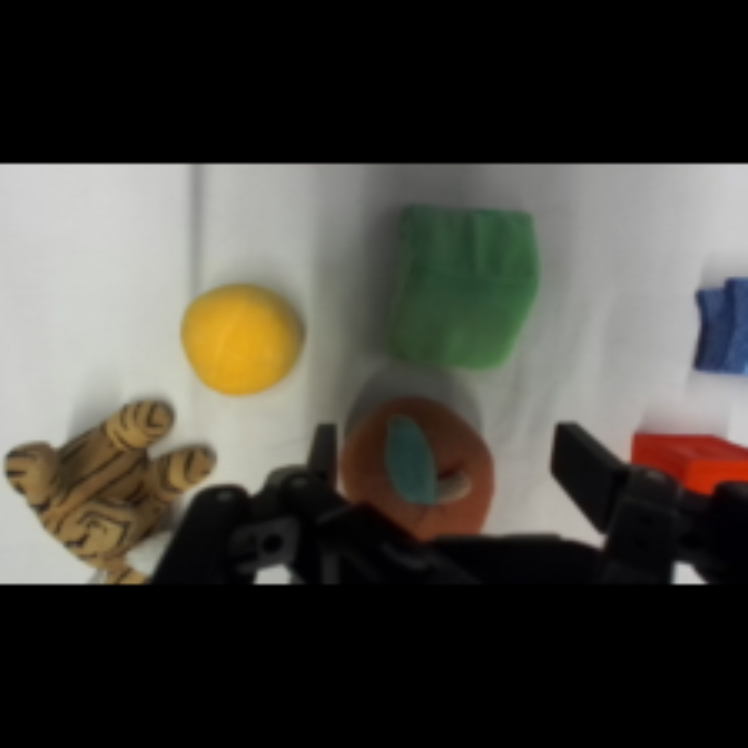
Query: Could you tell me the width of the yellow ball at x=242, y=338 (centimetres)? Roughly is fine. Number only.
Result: 7
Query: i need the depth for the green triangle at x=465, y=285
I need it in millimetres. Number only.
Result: 226
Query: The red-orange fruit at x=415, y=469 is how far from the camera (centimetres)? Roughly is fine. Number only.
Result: 21
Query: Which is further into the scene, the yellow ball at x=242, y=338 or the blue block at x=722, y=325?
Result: blue block
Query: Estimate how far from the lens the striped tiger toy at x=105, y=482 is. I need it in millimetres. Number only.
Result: 250
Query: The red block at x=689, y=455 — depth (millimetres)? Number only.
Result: 239
